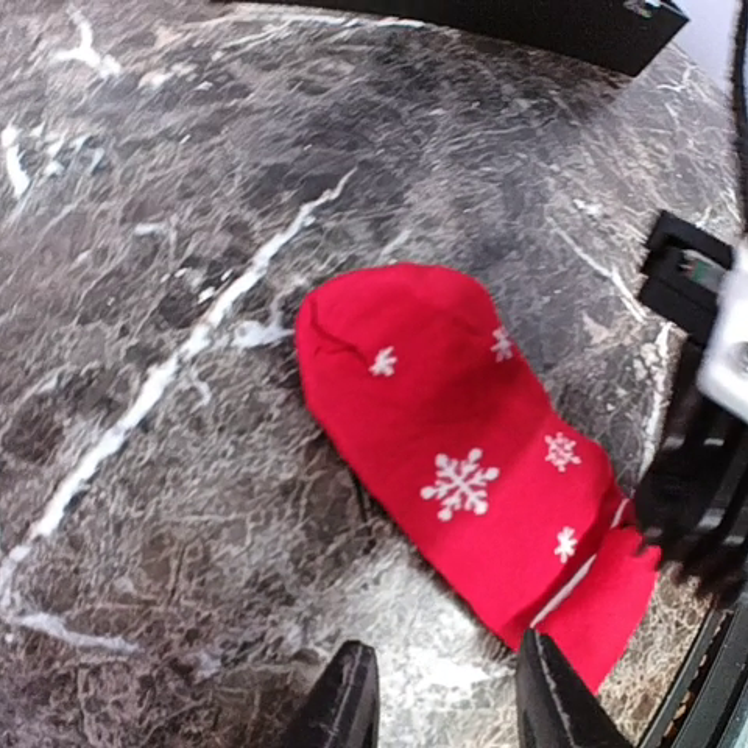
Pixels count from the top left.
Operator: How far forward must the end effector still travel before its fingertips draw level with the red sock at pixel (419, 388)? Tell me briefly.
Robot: About 3.7 inches, forward only.
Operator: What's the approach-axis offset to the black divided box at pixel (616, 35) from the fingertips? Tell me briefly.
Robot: The black divided box at pixel (616, 35): 13.9 inches.
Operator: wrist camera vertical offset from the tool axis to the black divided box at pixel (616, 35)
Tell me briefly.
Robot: The black divided box at pixel (616, 35) is 7.3 inches up.
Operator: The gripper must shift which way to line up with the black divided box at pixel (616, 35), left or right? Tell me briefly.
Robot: Hmm, right.
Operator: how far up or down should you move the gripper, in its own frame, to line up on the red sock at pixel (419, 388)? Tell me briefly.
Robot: Shift 0.4 inches up to line up.
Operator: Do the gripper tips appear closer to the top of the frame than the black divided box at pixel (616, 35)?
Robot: No.
